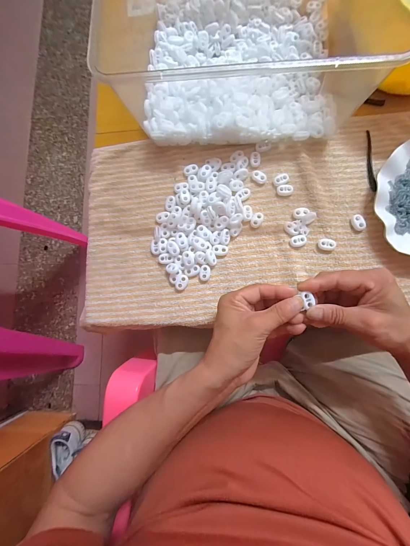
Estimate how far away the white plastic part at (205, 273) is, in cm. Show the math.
Edges: (206, 265), (203, 282)
Real size: about 2.4 cm
Size in pixels = sqrt((206 - 203)^2 + (282 - 265)^2) = 17 px
Focal length: about 240 px
Depth = focal length * real size / size in pixels = 240 * 2.4 / 17 = 33.9 cm
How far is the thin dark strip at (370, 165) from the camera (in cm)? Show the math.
Edges: (366, 131), (373, 193)
Real size: about 8.7 cm
Size in pixels = sqrt((373 - 366)^2 + (193 - 131)^2) = 62 px
Depth = focal length * real size / size in pixels = 240 * 8.7 / 62 = 33.7 cm
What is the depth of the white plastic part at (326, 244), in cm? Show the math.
Edges: (317, 244), (336, 244)
Real size: about 2.6 cm
Size in pixels = 336 - 317 = 19 px
Depth = focal length * real size / size in pixels = 240 * 2.6 / 19 = 32.8 cm
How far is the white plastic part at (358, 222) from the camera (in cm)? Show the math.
Edges: (358, 214), (358, 232)
Real size: about 2.4 cm
Size in pixels = 232 - 214 = 18 px
Depth = focal length * real size / size in pixels = 240 * 2.4 / 18 = 32.0 cm
